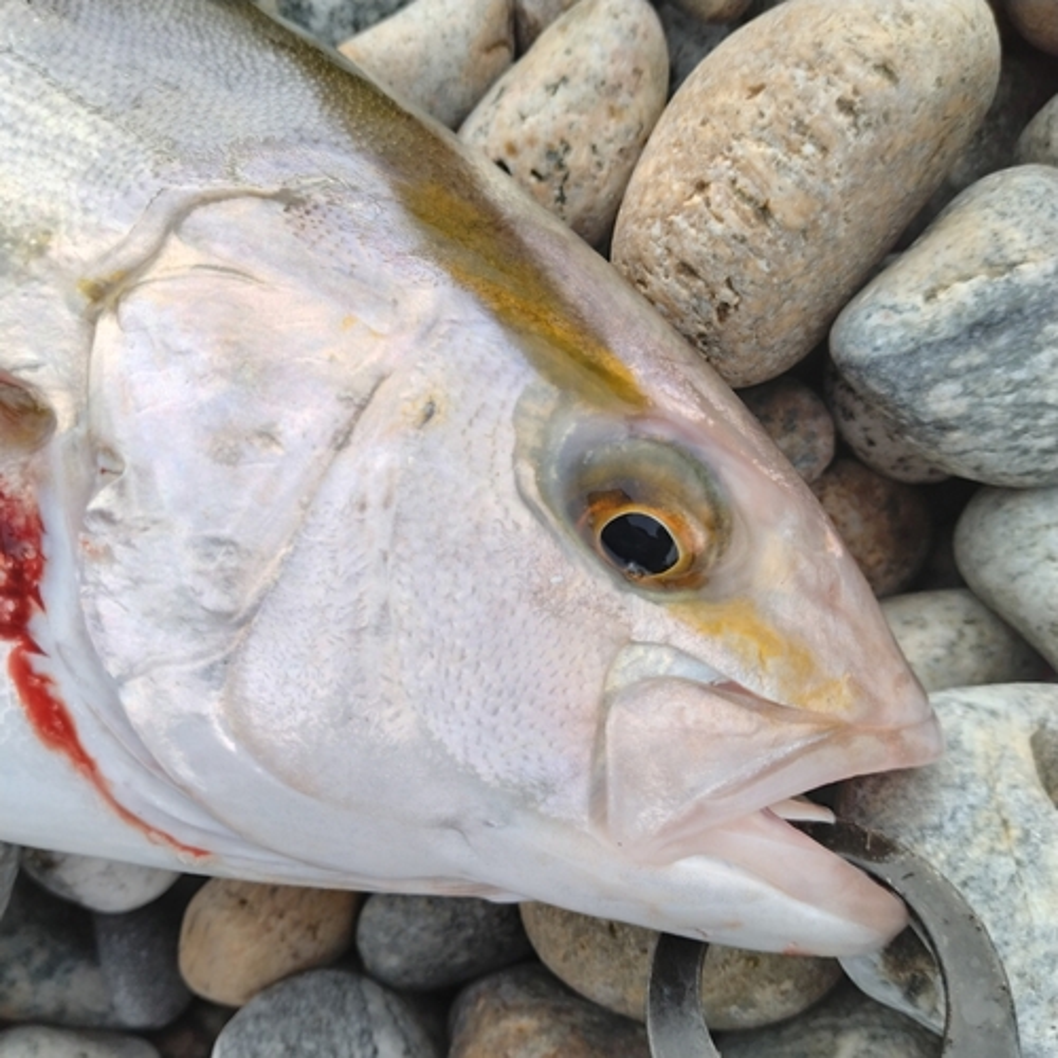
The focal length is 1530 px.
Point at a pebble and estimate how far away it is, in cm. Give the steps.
Location: (629, 963)
Edge pixels: (532, 938), (819, 997)
Size in the image = sqrt((819 - 532)^2 + (997 - 938)^2) = 293 px
Actual size ≈ 6.1 cm
Depth = focal length * actual size / size in the image = 1530 * 6.1 / 293 = 31.9 cm
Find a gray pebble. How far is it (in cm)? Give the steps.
Location: (436, 938)
Edge pixels: (356, 940), (527, 938)
Size in the image = sqrt((527 - 356)^2 + (940 - 938)^2) = 171 px
Actual size ≈ 3.8 cm
Depth = focal length * actual size / size in the image = 1530 * 3.8 / 171 = 34.0 cm
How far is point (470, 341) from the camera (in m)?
0.252
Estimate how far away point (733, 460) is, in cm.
25.7
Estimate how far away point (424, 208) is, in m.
0.265
